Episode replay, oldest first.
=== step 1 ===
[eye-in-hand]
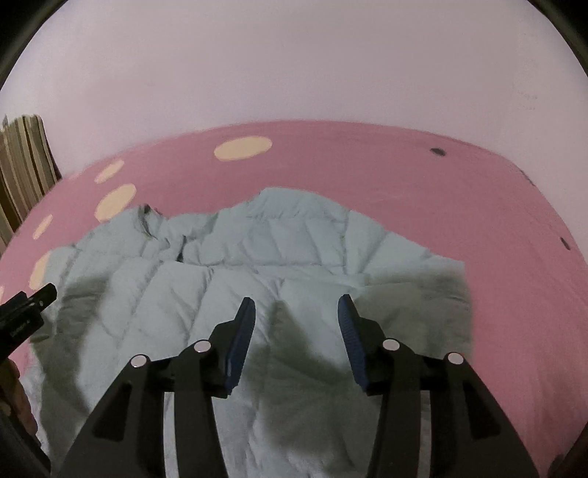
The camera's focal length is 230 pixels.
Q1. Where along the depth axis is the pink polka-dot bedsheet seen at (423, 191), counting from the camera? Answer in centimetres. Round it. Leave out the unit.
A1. 28

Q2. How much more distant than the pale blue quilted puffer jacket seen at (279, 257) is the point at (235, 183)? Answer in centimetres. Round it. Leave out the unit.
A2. 11

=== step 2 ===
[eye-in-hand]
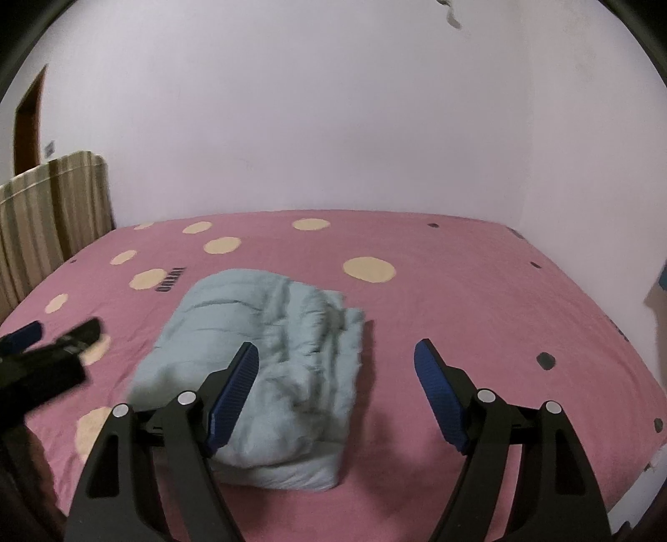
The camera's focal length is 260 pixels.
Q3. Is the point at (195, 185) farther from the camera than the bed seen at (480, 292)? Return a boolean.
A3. true

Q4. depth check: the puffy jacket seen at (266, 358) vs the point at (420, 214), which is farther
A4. point at (420, 214)

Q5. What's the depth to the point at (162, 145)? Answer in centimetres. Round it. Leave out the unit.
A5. 71

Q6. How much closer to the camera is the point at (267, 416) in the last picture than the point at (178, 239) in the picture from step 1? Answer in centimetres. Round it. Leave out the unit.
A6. 6

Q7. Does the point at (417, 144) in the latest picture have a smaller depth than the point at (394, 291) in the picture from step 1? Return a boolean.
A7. false

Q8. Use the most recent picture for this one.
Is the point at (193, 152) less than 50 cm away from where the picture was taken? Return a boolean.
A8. false

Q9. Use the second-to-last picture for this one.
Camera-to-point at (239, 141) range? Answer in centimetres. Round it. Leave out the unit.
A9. 40

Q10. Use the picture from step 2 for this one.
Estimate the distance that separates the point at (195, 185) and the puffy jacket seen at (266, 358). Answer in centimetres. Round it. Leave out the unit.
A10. 86

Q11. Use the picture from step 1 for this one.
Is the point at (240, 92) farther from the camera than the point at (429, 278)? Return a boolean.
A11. true

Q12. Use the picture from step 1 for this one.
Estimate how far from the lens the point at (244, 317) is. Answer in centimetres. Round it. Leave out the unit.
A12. 10

